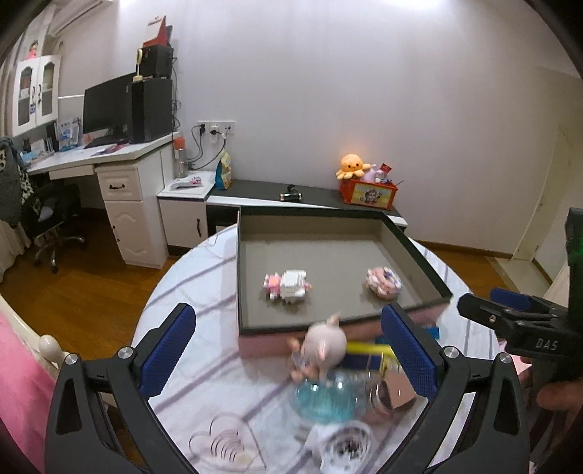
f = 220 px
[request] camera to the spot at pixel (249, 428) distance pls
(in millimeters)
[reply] I'd estimate 147 millimeters.
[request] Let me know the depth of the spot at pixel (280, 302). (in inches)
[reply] The spot at pixel (280, 302) sits about 11.0 inches away.
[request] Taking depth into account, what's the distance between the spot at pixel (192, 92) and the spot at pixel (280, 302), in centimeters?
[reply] Best guess: 140.5 centimeters.
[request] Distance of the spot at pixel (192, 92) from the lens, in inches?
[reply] Around 42.8 inches.
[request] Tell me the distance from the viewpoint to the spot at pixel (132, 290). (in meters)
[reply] About 1.043 meters.
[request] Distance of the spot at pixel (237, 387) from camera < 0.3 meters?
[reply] Yep.
